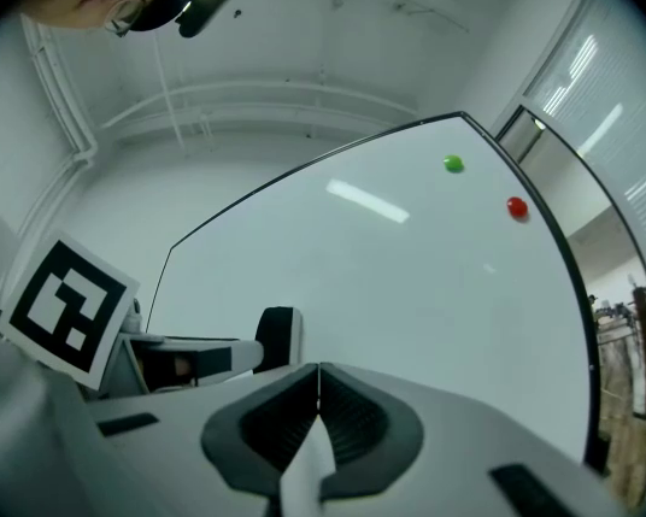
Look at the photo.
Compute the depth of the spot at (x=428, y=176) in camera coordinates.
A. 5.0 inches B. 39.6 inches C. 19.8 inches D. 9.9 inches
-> D. 9.9 inches
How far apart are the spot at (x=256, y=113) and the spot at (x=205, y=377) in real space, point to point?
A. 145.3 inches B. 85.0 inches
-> B. 85.0 inches
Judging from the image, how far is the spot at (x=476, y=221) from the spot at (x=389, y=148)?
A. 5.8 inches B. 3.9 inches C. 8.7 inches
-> C. 8.7 inches
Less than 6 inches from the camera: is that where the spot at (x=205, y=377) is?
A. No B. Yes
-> B. Yes
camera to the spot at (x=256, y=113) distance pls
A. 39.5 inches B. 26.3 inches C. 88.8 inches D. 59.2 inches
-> D. 59.2 inches
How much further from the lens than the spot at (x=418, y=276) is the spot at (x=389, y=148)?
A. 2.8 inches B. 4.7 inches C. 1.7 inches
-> B. 4.7 inches
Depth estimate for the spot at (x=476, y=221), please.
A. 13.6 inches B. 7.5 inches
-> B. 7.5 inches
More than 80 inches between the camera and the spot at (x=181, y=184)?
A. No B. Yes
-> A. No
